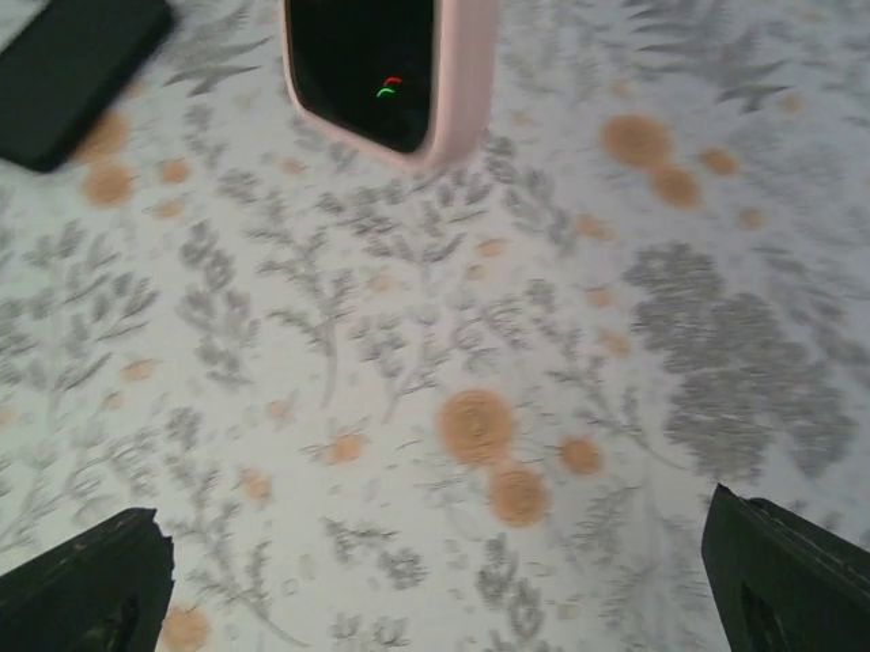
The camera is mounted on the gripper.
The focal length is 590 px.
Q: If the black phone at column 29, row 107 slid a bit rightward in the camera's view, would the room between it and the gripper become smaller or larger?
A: smaller
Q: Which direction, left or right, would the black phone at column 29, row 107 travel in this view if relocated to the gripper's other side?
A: right
